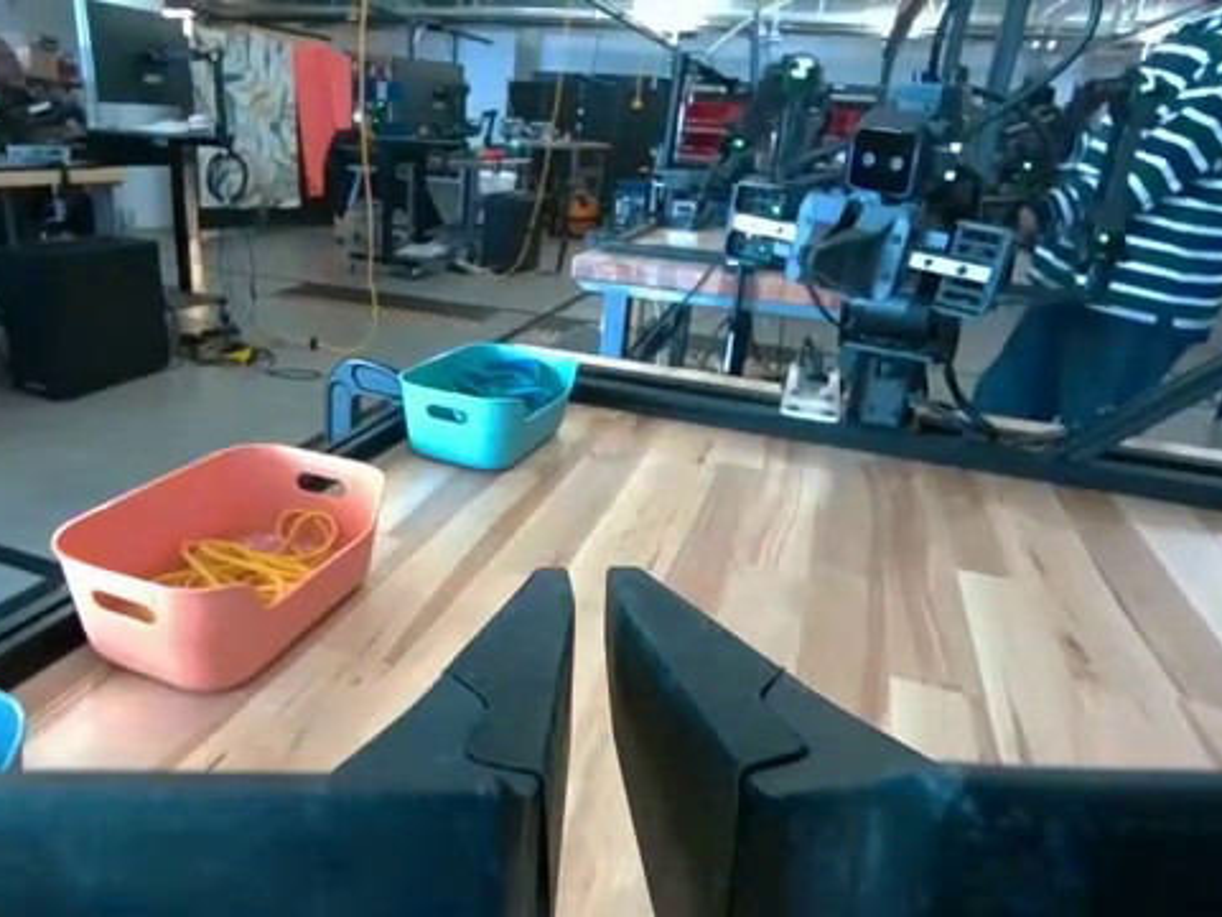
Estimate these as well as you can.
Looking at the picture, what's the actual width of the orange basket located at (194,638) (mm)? Approximately 155 mm.
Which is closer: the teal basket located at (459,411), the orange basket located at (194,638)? The orange basket, by the look of it.
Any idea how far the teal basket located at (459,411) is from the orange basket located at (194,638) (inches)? I get 11.5 in.
